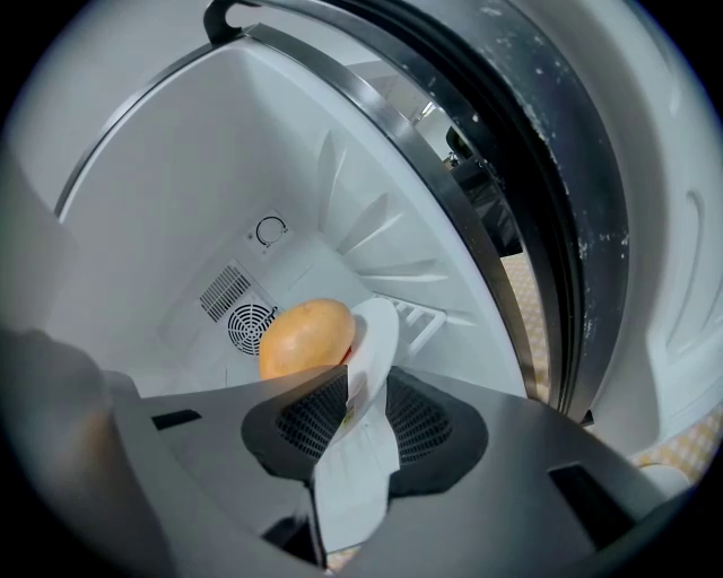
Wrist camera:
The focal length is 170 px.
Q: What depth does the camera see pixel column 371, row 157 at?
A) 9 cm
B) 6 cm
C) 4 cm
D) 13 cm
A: B) 6 cm
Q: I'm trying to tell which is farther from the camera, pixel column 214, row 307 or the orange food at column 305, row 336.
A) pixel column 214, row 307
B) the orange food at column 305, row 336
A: A) pixel column 214, row 307
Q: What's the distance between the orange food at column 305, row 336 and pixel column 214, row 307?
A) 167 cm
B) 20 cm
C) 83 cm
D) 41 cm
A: B) 20 cm
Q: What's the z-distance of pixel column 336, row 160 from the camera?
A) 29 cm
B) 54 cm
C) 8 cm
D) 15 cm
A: C) 8 cm
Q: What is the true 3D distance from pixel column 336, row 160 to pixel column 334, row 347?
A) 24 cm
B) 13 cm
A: B) 13 cm
